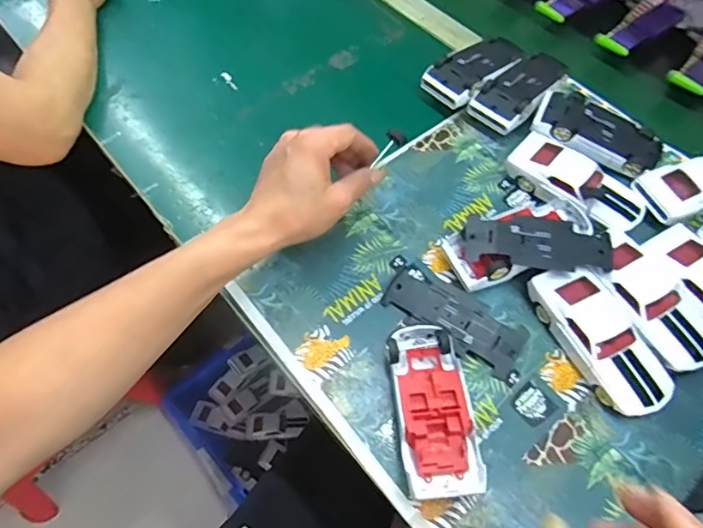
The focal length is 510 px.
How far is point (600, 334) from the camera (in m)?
0.396
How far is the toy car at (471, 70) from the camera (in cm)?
56.9
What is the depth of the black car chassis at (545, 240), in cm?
43.8
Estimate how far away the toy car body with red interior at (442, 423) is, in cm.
38.8
